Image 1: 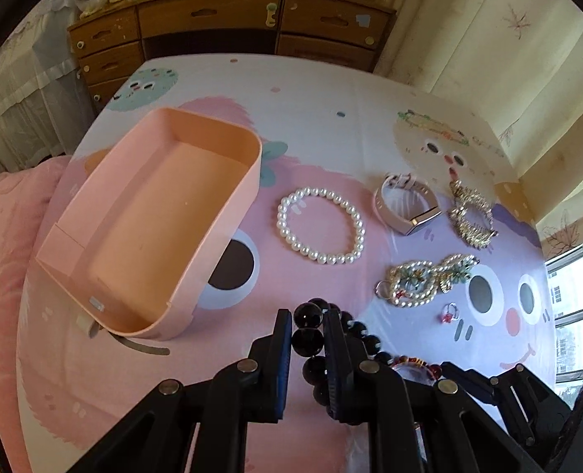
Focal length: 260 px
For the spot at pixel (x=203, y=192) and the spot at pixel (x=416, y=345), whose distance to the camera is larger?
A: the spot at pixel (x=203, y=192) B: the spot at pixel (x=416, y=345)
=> A: the spot at pixel (x=203, y=192)
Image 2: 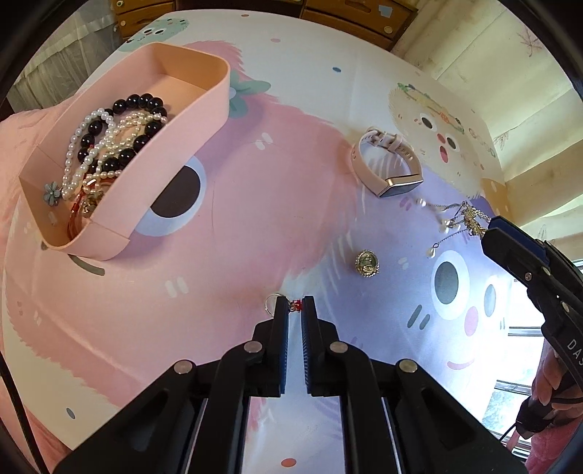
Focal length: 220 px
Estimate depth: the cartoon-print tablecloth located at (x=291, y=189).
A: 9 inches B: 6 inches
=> B: 6 inches
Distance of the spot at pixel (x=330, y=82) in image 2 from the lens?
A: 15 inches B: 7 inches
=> B: 7 inches
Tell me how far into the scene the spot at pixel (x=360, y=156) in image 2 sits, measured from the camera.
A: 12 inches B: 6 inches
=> B: 6 inches
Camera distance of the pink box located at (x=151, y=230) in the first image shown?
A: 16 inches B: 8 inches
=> B: 8 inches
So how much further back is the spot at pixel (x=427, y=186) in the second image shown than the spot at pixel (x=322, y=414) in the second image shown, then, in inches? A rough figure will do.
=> 2 inches.
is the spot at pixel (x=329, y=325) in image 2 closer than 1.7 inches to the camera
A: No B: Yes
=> A: No
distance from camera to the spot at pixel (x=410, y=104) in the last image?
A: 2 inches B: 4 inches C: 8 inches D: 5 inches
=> C: 8 inches
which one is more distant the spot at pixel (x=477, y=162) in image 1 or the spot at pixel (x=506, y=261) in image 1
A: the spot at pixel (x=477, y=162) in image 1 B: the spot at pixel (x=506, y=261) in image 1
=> A: the spot at pixel (x=477, y=162) in image 1
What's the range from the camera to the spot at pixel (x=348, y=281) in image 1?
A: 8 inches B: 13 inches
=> A: 8 inches
